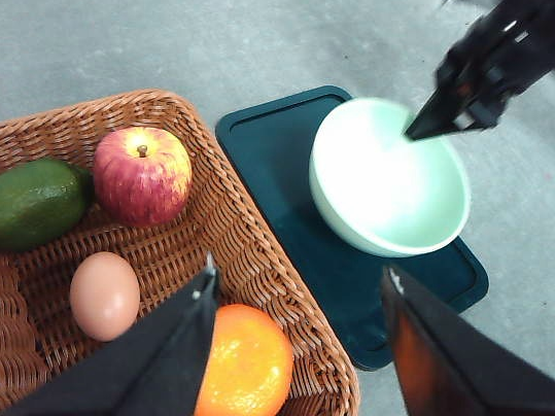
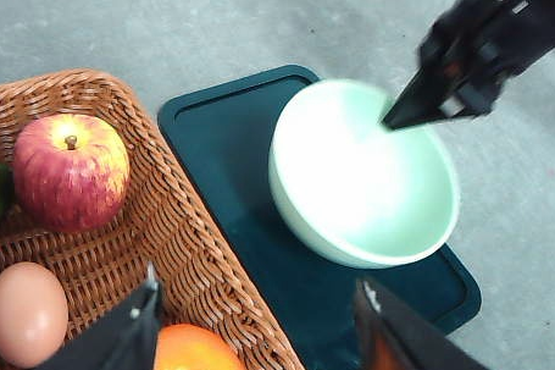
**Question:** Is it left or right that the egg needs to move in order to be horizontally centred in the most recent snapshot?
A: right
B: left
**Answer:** A

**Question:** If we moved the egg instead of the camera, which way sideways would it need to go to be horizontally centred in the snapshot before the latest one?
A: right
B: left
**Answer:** A

